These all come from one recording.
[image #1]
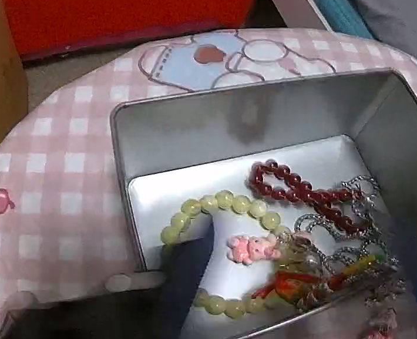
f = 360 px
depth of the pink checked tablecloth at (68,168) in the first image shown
Its depth is about 0.196 meters.

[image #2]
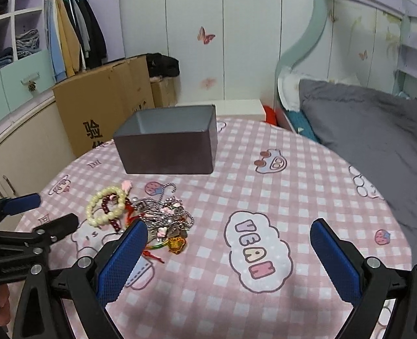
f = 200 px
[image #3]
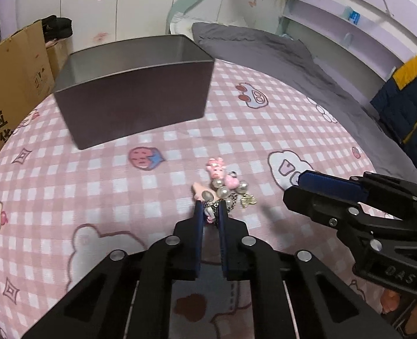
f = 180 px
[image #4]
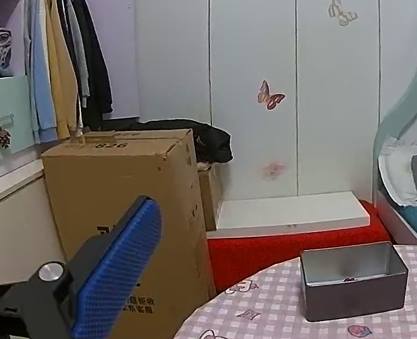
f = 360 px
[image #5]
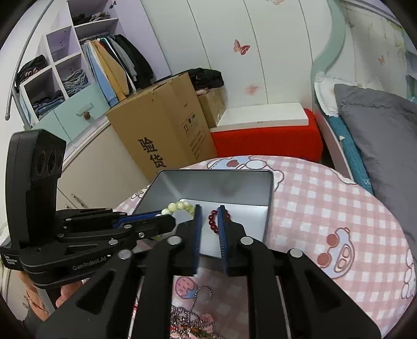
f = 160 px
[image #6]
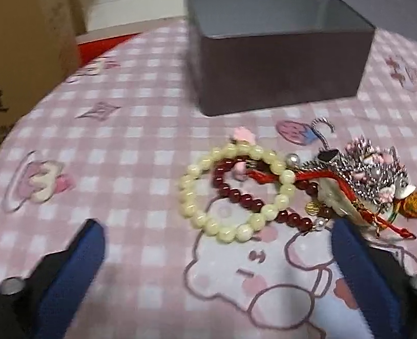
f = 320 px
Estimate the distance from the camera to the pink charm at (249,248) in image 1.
About 0.180 meters.

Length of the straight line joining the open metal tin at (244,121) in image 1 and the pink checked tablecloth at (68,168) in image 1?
Approximately 0.102 meters.

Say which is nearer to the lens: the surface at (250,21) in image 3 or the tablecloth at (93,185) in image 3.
The closer one is the tablecloth at (93,185) in image 3.

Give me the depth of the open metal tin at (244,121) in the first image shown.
That's 0.174 meters.

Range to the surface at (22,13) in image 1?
Somewhere near 0.857 meters.

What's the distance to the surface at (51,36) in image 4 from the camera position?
1.136 meters.

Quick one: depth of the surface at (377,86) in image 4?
1.487 meters from the camera.

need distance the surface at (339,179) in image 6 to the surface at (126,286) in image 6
About 0.131 meters, straight-line.

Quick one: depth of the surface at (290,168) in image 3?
The depth is 0.172 meters.

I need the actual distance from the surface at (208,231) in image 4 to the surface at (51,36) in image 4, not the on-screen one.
Around 0.951 meters.

